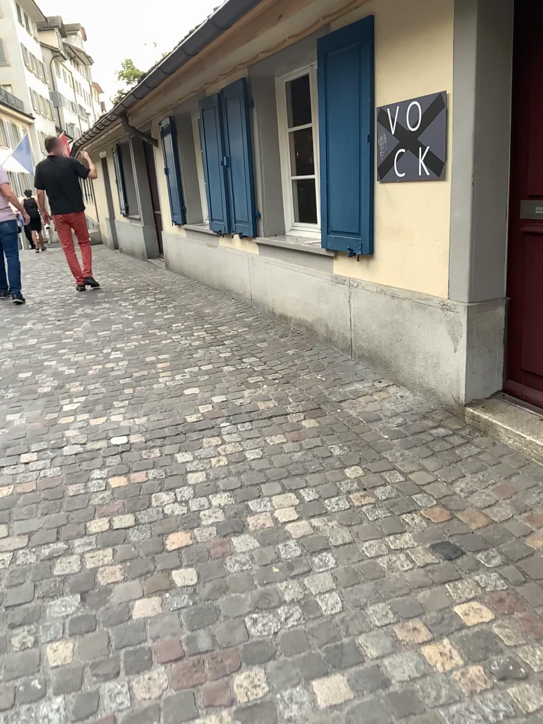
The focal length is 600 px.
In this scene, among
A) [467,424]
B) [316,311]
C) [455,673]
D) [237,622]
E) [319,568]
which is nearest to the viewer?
[455,673]

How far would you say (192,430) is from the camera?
3109mm

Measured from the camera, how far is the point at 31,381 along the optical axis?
158 inches

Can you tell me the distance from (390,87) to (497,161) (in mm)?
757

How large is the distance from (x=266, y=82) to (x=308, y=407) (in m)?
2.76

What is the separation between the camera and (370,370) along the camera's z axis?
12.2 ft

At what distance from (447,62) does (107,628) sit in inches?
103

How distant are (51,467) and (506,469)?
6.71 feet

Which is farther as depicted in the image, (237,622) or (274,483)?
(274,483)

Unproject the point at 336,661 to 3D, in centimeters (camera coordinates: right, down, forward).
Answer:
(18, 85, 170)

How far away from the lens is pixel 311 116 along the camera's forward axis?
155 inches

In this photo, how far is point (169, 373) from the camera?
3.96 m

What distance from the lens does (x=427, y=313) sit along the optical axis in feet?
10.3

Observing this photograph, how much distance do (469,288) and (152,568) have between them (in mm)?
1869

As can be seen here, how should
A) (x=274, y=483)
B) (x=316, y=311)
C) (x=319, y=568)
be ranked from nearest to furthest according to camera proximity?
1. (x=319, y=568)
2. (x=274, y=483)
3. (x=316, y=311)

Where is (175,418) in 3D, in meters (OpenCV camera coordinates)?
(-0.52, 0.32, 3.26)

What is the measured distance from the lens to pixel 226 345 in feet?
14.7

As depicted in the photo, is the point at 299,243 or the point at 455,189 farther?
the point at 299,243

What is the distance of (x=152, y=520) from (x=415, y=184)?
204 centimetres

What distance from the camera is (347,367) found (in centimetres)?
381

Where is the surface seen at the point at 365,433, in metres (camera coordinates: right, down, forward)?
(0.45, 0.36, 2.97)

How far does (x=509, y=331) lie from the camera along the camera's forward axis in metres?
2.95

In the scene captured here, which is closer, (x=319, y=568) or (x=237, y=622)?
(x=237, y=622)
